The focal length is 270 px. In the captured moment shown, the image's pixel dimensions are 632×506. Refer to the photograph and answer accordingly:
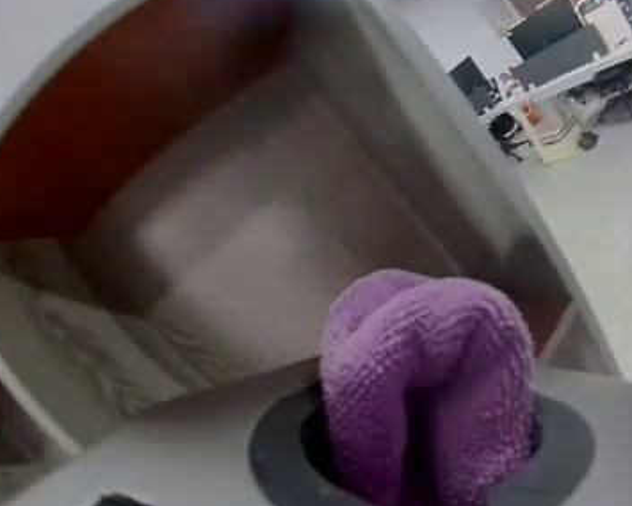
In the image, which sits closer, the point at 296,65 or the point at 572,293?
the point at 572,293

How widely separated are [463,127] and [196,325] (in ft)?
0.79

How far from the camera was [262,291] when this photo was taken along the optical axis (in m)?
0.24

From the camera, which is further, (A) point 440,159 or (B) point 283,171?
(B) point 283,171

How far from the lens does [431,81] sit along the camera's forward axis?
0.320ft

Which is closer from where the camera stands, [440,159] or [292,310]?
[440,159]

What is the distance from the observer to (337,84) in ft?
0.60

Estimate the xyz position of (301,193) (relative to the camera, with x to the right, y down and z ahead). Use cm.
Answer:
(-1.3, -5.1, 23.3)

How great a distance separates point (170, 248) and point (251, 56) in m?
0.16

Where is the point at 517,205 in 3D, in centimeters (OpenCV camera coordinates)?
(10.4, -2.3, 11.2)

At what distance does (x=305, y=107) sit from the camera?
0.732 ft

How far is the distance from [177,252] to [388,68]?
0.675 ft

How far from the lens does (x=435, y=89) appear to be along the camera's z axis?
0.327 feet

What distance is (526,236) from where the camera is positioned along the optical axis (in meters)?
0.12

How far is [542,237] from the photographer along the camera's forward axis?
0.378ft

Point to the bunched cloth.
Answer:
(422, 383)

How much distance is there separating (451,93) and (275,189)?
6.42 inches

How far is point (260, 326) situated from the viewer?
0.24 metres
